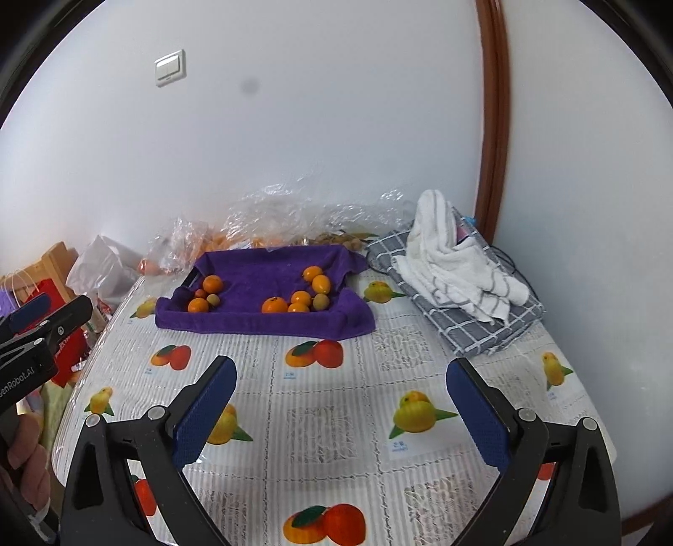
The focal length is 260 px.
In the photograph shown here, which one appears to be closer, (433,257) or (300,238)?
(433,257)

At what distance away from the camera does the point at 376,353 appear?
357 mm

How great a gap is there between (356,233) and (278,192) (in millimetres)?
199

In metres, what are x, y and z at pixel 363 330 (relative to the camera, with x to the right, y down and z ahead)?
(0.033, 0.068, 0.388)

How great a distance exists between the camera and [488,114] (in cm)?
46.9

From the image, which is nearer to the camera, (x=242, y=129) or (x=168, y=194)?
(x=242, y=129)

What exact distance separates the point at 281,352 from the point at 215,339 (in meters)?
0.121

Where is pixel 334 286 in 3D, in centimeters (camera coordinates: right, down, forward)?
(-1.3, 0.1, 45.7)

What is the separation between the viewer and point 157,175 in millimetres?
513

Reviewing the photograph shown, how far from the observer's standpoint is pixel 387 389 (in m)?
0.309

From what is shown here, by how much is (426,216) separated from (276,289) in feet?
1.007

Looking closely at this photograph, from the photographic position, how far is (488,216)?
0.619m

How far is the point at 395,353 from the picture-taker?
356 millimetres

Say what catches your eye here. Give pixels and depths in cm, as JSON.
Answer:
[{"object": "white towel", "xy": [454, 261], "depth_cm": 38.6}, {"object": "folded grey checked cloth", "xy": [475, 324], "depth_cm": 35.8}]

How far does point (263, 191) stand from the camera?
1.803 ft

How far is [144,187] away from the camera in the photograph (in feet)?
1.722

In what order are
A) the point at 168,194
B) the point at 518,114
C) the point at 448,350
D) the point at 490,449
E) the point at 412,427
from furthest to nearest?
the point at 168,194 > the point at 518,114 > the point at 448,350 > the point at 412,427 > the point at 490,449

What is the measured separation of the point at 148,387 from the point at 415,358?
41.2cm
